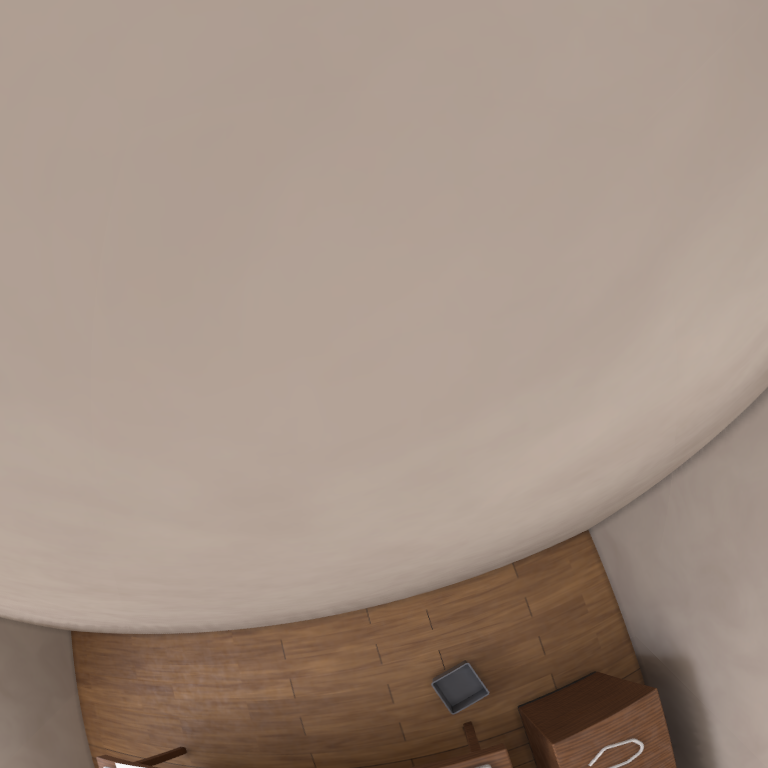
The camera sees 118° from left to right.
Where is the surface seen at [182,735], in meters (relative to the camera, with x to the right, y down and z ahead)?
(-1.327, 2.314, 1.407)

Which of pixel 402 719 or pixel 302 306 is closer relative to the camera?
pixel 302 306

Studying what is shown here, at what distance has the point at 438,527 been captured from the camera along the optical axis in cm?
43.4

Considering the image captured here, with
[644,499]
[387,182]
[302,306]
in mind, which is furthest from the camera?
[644,499]

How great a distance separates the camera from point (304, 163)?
7.9cm

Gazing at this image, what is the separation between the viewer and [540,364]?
184mm

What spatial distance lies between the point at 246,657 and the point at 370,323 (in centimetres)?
250.6

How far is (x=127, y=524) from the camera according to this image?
0.728 ft

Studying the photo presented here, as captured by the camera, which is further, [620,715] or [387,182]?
[620,715]

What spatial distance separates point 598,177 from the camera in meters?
0.10

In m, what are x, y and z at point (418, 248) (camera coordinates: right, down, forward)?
(0.011, -0.042, 0.109)

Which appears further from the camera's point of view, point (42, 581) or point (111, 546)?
point (42, 581)

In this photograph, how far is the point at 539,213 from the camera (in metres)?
0.11

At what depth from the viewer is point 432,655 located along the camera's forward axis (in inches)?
66.86

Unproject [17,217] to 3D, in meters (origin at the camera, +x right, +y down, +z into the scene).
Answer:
(-0.098, -0.044, 0.058)

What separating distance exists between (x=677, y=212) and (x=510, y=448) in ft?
0.67

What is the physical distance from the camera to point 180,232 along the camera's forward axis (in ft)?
0.27

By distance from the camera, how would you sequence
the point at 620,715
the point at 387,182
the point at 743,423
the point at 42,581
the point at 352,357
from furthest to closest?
the point at 620,715, the point at 743,423, the point at 42,581, the point at 352,357, the point at 387,182

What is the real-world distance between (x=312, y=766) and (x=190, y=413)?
253.4 cm

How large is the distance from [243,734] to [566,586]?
2.19 metres

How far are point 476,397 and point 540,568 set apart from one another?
2197mm

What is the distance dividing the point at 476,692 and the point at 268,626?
1288 millimetres

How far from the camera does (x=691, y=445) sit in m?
0.75
